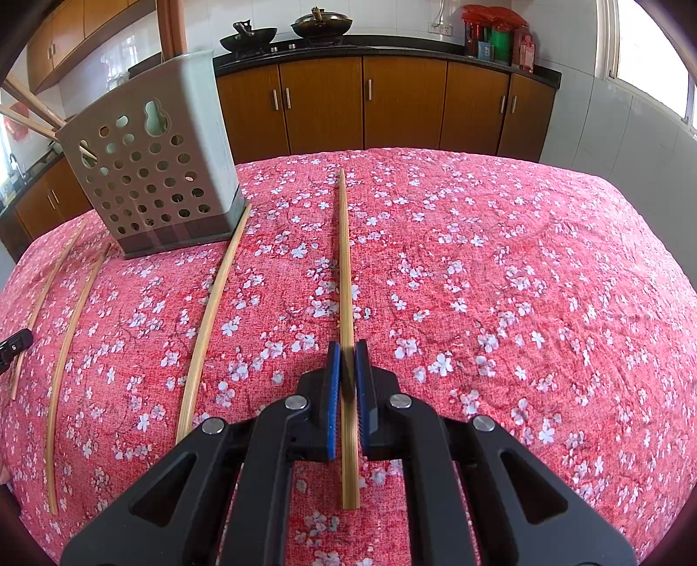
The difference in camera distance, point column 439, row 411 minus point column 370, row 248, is -0.073 m.
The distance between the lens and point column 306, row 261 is 0.175 m.
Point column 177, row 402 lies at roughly 0.111 m from the camera.
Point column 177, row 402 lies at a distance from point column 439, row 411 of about 0.131 m.
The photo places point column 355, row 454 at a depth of 0.098 m.
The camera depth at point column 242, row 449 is 0.064 m.
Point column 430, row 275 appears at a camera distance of 0.164 m.
